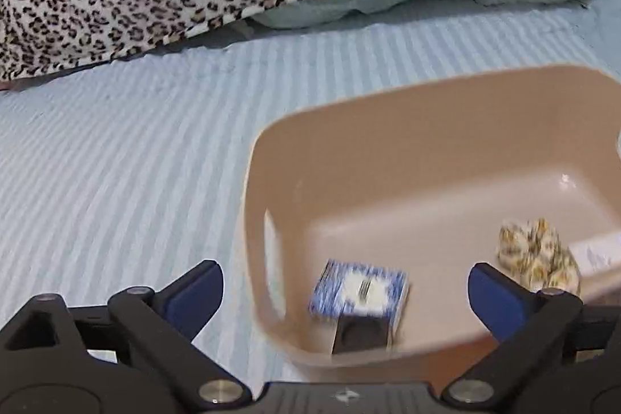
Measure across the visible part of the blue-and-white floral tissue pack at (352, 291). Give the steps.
Physical span ≈ 6.4 cm
Opposite edges: (317, 283), (403, 303)
Apparent span = √((403 - 317)² + (303 - 283)²) = 88 px
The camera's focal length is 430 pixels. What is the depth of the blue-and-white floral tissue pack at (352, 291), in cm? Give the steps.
Distance from the camera = focal length · physical span / apparent span = 430 · 6.4 / 88 = 31.3 cm
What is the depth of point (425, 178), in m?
0.365
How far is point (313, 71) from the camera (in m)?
0.589
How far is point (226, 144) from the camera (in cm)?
46.6
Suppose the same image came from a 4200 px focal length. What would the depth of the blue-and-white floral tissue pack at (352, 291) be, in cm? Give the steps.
Distance from the camera = focal length · physical span / apparent span = 4200 · 6.4 / 88 = 305.5 cm
